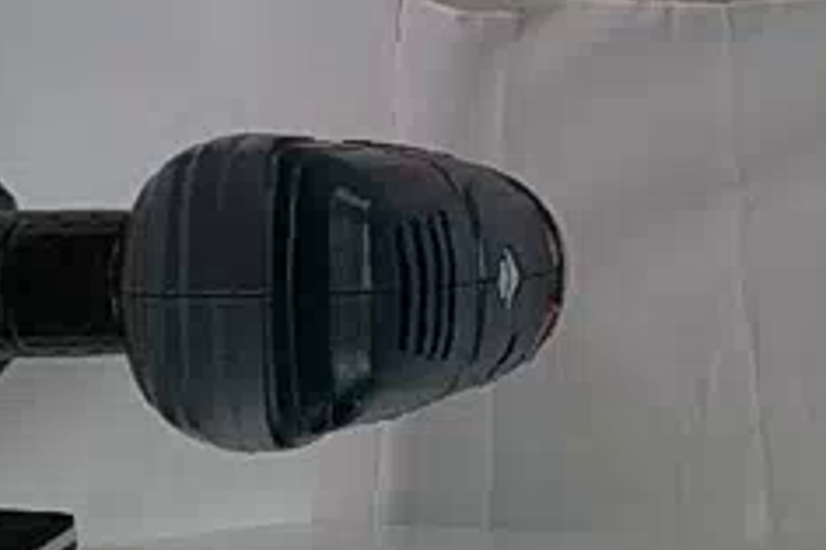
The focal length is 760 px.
Teleop here, how wide is the drill so I can set the jaws? Answer in a sentence. Answer: To fit around the drill, the fingers should spread 3.9 cm.
